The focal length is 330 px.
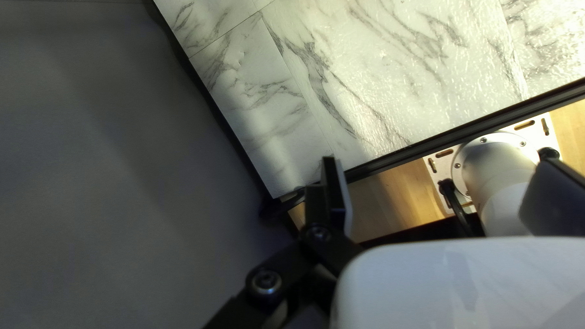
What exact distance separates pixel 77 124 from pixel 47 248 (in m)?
0.153

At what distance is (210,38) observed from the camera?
1.867 ft

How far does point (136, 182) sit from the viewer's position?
447mm

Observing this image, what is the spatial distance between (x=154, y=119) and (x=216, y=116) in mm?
140

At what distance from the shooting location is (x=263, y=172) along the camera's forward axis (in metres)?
0.655

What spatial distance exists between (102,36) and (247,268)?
424 mm

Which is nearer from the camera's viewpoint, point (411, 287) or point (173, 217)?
point (411, 287)

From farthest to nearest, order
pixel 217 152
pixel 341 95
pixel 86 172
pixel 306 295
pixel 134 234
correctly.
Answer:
pixel 217 152, pixel 341 95, pixel 134 234, pixel 86 172, pixel 306 295

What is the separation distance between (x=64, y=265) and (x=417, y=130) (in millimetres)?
512

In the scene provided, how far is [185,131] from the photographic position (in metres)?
0.562

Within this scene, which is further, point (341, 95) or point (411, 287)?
point (341, 95)

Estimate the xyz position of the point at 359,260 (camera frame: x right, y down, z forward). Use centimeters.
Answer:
(1.6, 2.1, 8.1)

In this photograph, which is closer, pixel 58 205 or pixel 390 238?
pixel 58 205

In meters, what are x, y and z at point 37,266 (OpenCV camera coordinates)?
(-0.245, 0.089, 0.318)

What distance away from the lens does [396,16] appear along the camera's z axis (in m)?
0.489

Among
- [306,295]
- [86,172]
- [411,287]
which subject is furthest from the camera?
[86,172]

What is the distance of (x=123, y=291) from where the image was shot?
1.246ft

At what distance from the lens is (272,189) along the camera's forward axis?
66.8 centimetres

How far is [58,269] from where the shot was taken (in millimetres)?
332

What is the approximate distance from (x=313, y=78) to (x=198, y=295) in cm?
38.0

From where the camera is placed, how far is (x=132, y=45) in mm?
530

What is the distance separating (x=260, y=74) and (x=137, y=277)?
36.7 cm

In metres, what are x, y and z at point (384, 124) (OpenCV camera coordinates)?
(0.152, -0.082, 0.560)
